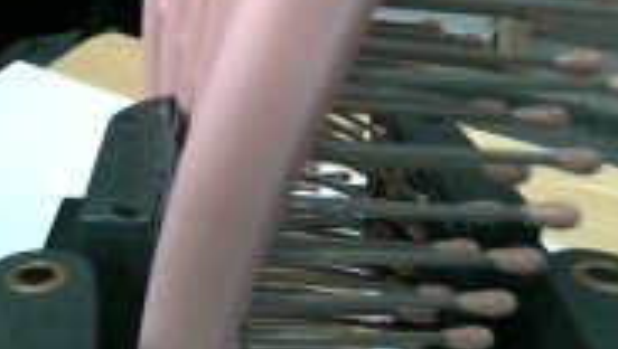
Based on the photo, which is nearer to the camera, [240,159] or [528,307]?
[240,159]

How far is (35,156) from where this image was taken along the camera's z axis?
506mm

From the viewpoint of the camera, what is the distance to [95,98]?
1.816 feet

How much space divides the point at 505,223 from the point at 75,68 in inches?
23.87

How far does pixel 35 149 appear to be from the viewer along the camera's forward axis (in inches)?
20.11

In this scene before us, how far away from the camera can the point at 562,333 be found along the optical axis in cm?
7.2

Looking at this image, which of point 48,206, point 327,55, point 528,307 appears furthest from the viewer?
point 48,206

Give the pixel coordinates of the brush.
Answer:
(256, 48)

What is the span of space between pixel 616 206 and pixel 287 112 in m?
0.429

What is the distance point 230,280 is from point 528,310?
35mm

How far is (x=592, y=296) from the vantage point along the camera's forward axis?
0.074 m

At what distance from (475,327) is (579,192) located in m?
0.396

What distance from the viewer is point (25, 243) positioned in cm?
43.8

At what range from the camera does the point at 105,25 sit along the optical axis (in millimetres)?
1613

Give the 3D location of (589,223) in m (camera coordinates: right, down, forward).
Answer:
(0.154, 0.026, 0.434)

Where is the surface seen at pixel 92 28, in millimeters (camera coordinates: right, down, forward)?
(-493, -333, 1600)

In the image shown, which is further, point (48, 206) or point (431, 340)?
point (48, 206)

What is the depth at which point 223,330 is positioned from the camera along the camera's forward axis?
62 mm
